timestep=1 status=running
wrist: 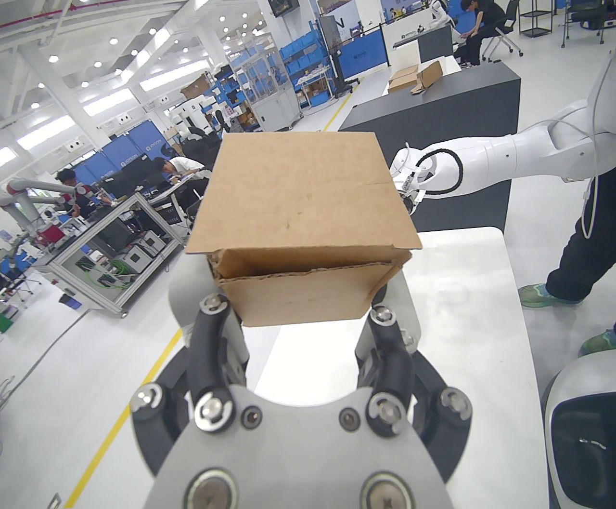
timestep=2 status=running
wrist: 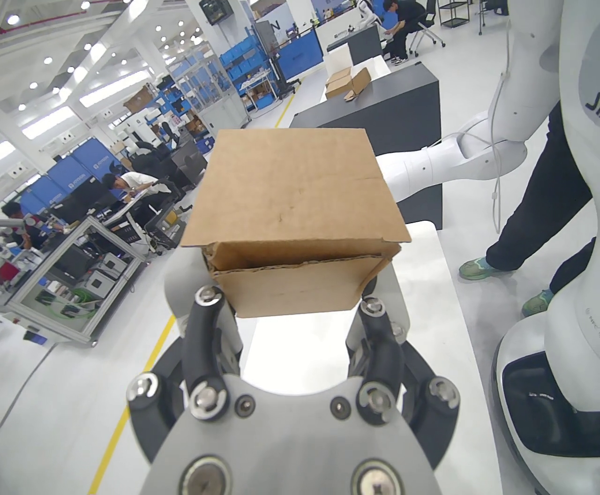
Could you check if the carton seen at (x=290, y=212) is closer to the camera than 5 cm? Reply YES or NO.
NO.
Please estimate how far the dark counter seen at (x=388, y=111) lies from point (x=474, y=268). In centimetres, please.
86.9 cm.
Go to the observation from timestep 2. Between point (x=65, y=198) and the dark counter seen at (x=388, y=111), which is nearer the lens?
The dark counter seen at (x=388, y=111).
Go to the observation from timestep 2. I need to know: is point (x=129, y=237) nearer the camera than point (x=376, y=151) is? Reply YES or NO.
NO.
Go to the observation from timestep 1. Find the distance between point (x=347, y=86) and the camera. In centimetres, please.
592.5 cm.
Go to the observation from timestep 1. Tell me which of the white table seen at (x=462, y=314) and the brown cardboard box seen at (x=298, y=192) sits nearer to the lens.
The brown cardboard box.
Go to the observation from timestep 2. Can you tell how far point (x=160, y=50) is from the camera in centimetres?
634.2 cm.
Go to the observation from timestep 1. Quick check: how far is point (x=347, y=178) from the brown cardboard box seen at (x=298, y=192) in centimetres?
2.3 cm.
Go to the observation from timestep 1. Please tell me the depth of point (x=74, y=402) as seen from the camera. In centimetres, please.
190.4 cm.
